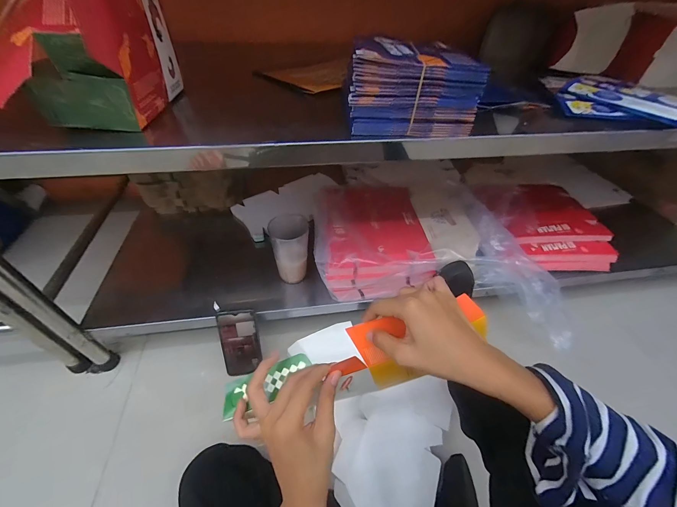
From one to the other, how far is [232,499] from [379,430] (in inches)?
10.52

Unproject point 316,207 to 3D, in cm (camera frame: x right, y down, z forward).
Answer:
(-5.7, -12.4, 77.2)

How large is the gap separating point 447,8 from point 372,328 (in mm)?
956

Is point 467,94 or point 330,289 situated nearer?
point 467,94

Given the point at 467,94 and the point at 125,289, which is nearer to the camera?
the point at 467,94

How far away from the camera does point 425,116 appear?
1.232ft

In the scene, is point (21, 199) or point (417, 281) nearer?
point (417, 281)

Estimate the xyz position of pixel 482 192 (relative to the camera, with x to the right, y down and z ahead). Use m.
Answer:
(0.521, -0.221, 1.041)

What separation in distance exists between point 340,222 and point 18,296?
581 mm

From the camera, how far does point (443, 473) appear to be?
494 millimetres

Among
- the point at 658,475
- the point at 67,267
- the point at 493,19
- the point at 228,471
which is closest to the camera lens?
the point at 658,475

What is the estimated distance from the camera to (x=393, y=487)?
488 millimetres

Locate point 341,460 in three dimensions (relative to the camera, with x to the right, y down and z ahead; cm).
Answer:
(0.5, 36.8, 51.5)

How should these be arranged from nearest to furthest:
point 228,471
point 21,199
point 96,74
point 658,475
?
point 658,475 → point 96,74 → point 228,471 → point 21,199

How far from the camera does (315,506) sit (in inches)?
9.50

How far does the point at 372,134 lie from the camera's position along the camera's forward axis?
1.263 feet

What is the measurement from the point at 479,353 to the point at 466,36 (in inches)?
36.27

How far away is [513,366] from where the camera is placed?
0.781 feet

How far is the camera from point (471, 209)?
2.441ft

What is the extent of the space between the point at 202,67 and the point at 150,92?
0.612 ft

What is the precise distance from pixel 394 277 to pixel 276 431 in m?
0.41

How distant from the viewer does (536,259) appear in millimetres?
1025

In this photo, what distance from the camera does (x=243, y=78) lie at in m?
0.56
